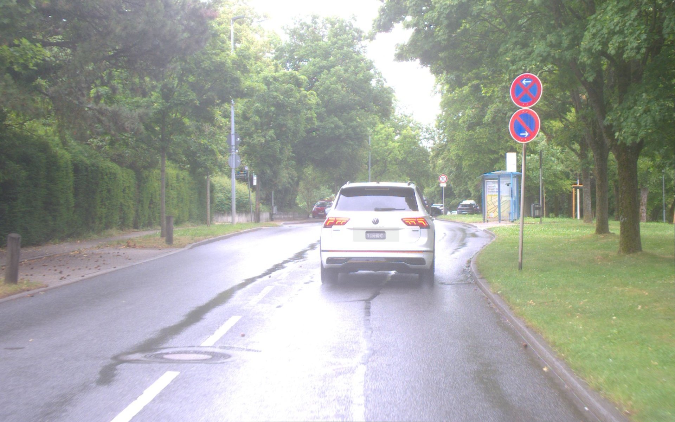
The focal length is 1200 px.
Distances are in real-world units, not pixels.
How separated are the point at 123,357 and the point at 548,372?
3717mm

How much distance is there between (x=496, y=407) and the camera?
8.55 meters

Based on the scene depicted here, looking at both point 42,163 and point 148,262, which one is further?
point 42,163

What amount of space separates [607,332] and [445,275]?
649 cm

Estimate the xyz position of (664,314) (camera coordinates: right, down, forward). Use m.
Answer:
(3.54, 1.16, 12.97)

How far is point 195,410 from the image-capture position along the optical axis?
8.12 metres

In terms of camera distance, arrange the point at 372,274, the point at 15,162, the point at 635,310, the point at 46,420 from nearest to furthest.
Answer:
the point at 46,420 → the point at 635,310 → the point at 372,274 → the point at 15,162

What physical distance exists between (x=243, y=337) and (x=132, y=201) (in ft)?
91.3

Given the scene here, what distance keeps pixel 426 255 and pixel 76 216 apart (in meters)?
15.8

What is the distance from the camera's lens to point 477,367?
10441 millimetres

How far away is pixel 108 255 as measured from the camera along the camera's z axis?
25696 mm

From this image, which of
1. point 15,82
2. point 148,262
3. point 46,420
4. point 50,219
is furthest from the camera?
point 50,219

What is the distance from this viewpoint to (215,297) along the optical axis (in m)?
16.8

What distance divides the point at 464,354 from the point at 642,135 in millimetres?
10506

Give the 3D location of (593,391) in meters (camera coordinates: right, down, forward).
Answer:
(1.87, 1.33, 8.71)

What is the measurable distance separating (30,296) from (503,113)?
32576 mm

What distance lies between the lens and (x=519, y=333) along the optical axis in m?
12.8

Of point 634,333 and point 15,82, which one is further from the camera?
point 15,82

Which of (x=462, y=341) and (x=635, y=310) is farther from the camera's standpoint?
(x=635, y=310)

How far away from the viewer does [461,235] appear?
707 inches

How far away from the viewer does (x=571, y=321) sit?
12.6 m

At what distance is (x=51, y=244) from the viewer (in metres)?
28.1

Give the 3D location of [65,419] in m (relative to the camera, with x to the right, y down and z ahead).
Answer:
(-1.75, 1.38, 7.83)
